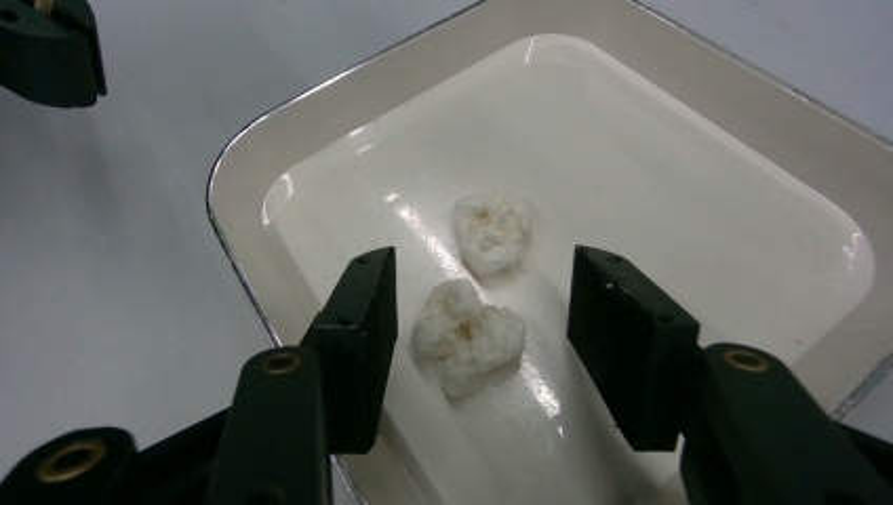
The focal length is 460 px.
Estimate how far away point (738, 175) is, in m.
0.132
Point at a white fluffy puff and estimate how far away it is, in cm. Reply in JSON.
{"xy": [491, 215], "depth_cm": 12.4}
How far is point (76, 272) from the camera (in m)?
0.141
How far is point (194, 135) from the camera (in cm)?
16.7
